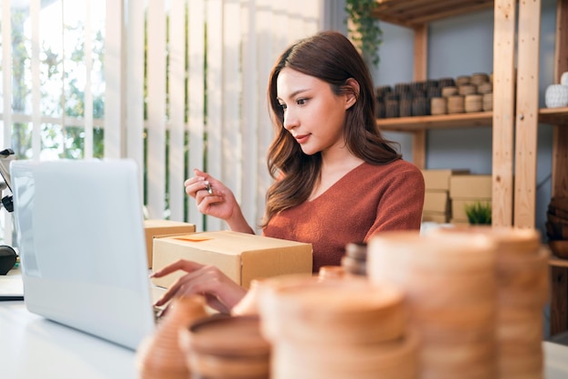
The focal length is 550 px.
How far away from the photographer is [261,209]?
9.63 feet

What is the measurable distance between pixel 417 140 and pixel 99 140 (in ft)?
5.38

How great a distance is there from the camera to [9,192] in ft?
5.63

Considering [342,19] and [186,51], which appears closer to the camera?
[186,51]

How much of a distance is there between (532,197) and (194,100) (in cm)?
152

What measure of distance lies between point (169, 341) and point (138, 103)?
2.01 meters

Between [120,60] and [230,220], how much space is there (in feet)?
3.52

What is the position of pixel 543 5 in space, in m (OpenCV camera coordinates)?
(1.18, -0.84, 2.51)

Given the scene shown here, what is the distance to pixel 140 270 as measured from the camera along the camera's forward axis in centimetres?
69

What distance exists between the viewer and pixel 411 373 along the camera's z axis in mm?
373

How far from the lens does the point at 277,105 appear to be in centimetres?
167

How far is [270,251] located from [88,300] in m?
0.35

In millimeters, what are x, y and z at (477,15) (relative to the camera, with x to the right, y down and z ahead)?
(965, -867, 2761)

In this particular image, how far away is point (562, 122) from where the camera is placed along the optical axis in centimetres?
239

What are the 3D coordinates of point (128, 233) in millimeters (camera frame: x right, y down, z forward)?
(-194, 55, 689)

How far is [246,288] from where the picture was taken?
0.98 m

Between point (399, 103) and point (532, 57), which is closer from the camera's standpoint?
point (532, 57)

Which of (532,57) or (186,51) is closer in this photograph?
(532,57)

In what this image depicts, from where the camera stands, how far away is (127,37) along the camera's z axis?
7.67 ft

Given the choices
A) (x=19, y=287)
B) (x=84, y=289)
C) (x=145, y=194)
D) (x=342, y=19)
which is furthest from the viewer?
(x=342, y=19)

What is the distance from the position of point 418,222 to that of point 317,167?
388 mm

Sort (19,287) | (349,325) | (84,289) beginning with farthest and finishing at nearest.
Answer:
(19,287), (84,289), (349,325)

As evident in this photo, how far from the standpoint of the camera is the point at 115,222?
0.70 m
